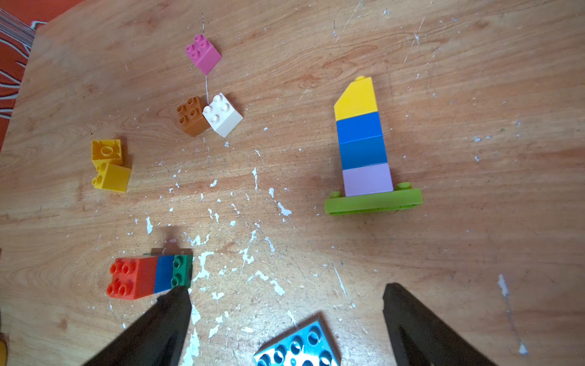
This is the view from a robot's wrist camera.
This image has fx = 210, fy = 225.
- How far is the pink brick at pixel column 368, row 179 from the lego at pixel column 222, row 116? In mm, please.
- It comes to 163 mm.
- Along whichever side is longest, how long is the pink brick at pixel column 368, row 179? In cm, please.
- About 3.2 cm.
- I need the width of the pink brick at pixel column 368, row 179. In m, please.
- Around 0.019 m across.
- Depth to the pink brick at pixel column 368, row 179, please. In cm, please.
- 14.9 cm.
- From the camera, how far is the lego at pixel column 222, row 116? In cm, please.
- 22.5 cm, roughly.
